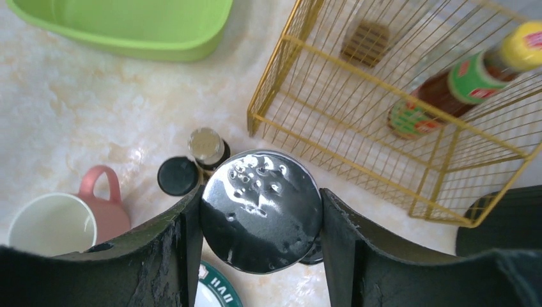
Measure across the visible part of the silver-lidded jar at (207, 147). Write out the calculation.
Physical span ≈ 2.8 cm
Edge pixels: (196, 159), (219, 135)
Span in pixels = √((219 − 196)² + (159 − 135)²) = 33 px
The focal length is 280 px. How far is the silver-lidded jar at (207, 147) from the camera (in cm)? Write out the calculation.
Depth = focal length × physical span ÷ span in pixels = 280 × 2.8 ÷ 33 = 23.8 cm
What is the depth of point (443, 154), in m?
0.41
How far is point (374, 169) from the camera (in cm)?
39.7
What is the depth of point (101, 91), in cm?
39.2
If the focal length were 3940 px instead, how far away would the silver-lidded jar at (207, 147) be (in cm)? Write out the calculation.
Depth = focal length × physical span ÷ span in pixels = 3940 × 2.8 ÷ 33 = 334.3 cm
